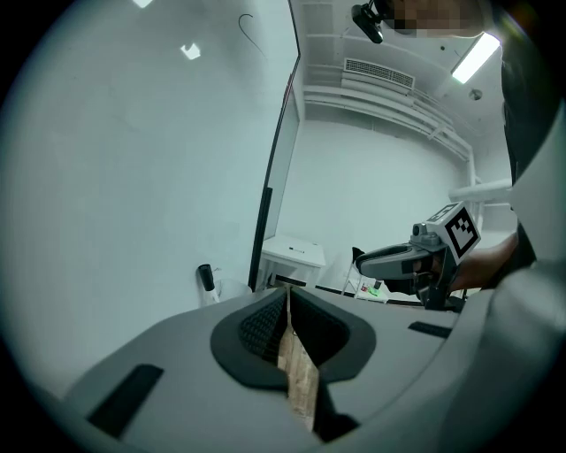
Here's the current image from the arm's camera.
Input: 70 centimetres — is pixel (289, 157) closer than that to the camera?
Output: no
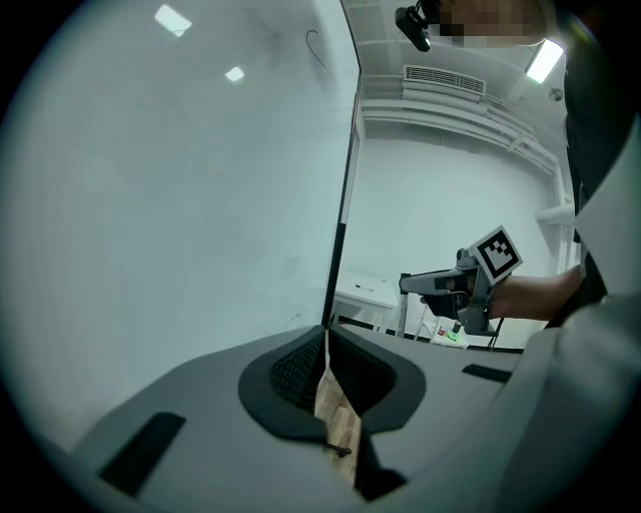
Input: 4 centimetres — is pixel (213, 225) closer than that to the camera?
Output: no
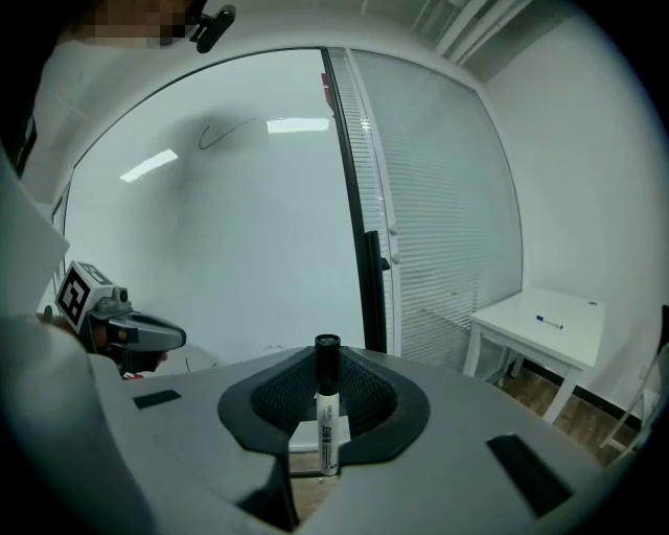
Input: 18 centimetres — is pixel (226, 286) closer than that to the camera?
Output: no
